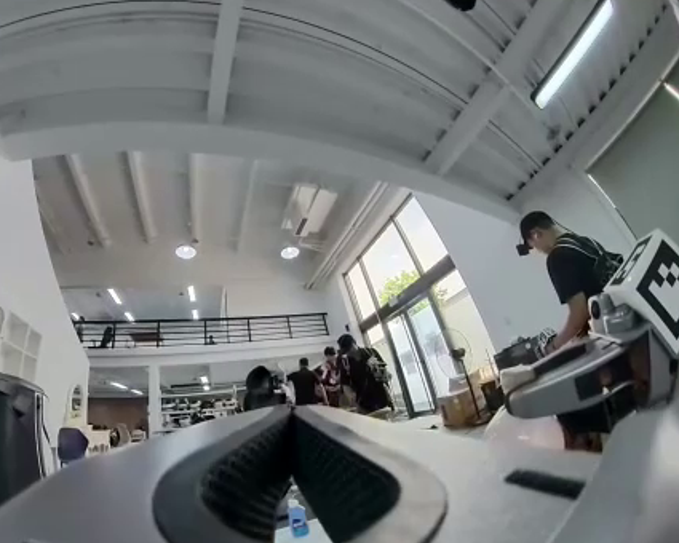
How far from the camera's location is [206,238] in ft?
22.470

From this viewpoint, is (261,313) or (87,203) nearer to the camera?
(87,203)

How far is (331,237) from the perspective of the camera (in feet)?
24.151

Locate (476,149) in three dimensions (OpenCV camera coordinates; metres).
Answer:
(1.483, -1.290, 2.346)

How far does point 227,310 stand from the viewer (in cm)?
659.3

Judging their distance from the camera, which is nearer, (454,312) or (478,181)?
(478,181)

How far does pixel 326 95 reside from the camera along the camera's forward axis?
4.955ft

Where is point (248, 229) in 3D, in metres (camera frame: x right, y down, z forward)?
(-2.806, -1.372, 7.109)

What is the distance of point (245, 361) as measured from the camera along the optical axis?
6.345 meters

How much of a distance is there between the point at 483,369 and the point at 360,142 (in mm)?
4040

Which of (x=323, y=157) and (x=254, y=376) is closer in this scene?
(x=254, y=376)

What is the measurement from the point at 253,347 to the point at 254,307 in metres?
1.306

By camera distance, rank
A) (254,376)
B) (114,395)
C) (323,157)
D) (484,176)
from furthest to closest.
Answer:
(114,395), (484,176), (323,157), (254,376)

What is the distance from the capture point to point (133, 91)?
3.141 ft

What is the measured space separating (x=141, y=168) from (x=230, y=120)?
17.289 ft

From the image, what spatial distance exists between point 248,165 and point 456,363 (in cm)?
640.5

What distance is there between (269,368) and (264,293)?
636.7 centimetres

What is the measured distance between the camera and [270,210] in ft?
22.262

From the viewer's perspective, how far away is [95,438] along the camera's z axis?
2.032m

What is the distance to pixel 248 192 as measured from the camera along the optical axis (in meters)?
5.923

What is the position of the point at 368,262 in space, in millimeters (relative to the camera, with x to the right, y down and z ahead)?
(846, -261, 7132)

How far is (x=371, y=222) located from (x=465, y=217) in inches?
109.92

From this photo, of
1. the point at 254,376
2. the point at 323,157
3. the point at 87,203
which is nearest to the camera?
the point at 254,376
